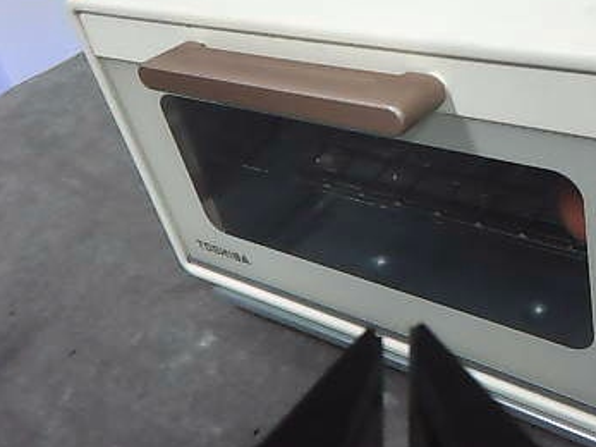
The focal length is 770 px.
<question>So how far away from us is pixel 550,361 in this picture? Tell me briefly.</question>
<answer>Around 31.9cm.</answer>
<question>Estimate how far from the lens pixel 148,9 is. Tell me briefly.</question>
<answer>Around 34.5cm.</answer>
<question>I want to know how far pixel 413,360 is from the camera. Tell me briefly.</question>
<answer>Approximately 10.9cm.</answer>
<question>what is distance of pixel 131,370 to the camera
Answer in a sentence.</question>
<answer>It's 47.1cm away.</answer>
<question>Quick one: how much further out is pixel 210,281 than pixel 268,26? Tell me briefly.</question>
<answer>Roughly 17.8cm.</answer>
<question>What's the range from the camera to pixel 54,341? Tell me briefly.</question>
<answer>51.1cm, roughly.</answer>
